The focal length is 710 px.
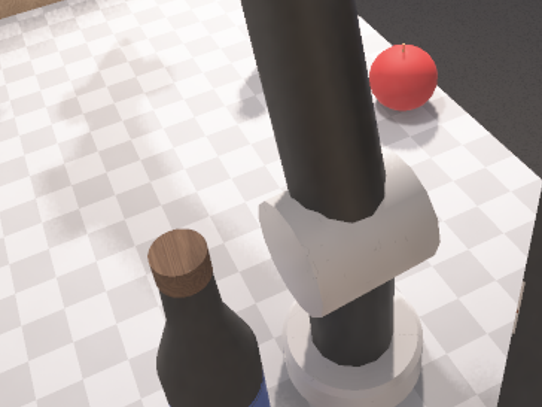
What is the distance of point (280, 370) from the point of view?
0.568 metres

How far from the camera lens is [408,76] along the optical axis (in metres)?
0.714

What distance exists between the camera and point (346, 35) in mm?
368

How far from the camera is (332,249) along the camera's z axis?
1.372 ft

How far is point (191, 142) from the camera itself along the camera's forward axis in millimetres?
763

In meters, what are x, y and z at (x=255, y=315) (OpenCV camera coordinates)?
(-0.013, 0.092, 0.605)

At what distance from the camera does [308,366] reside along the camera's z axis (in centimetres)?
52.8

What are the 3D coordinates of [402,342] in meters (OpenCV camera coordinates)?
(0.096, 0.100, 0.534)

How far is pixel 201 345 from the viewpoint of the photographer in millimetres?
385

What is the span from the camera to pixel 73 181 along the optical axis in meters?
0.740

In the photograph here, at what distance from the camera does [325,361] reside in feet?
1.737

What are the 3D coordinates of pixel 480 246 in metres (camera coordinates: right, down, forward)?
(0.183, 0.037, 0.629)
